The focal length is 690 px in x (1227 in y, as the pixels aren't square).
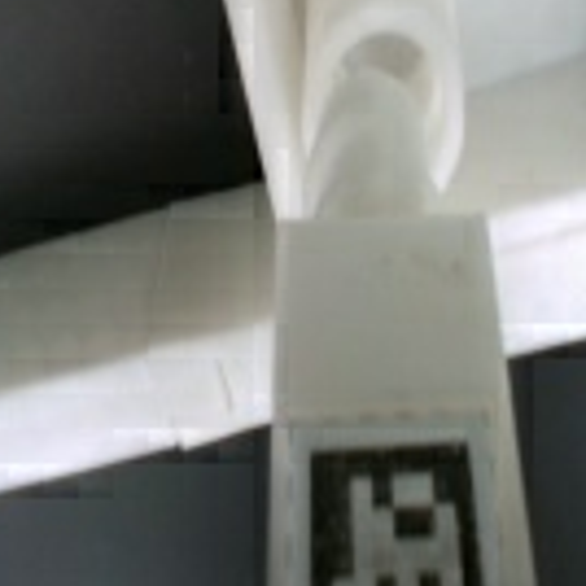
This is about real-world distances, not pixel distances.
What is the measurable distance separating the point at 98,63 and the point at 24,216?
0.128 feet

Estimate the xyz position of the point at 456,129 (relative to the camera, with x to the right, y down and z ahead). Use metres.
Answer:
(0.034, -0.019, 0.140)

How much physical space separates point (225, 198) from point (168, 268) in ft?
0.061

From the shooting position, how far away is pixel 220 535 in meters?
0.257

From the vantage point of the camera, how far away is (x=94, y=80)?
0.178 metres

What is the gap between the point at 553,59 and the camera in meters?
0.161

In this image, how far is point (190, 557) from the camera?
264mm

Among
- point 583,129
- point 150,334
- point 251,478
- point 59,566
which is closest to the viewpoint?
point 583,129

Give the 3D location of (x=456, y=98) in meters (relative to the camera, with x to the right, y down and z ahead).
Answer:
(0.033, -0.022, 0.137)

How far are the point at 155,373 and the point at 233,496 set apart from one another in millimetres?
78

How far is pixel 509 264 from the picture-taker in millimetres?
154

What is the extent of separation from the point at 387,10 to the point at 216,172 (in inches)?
2.79

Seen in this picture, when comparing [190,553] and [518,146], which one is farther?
[190,553]

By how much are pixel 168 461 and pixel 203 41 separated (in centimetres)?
9.8

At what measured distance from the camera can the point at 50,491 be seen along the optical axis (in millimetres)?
250

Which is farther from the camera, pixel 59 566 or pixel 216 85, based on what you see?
pixel 59 566

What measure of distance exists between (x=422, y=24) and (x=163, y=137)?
79 mm

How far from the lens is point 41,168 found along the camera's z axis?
0.191 m

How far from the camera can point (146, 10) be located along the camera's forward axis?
0.169 meters

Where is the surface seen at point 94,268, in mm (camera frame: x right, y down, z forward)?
(-53, -4, 191)

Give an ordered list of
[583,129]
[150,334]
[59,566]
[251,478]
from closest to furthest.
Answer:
1. [583,129]
2. [150,334]
3. [251,478]
4. [59,566]

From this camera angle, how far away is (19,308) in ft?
0.632

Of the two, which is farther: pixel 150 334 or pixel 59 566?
pixel 59 566
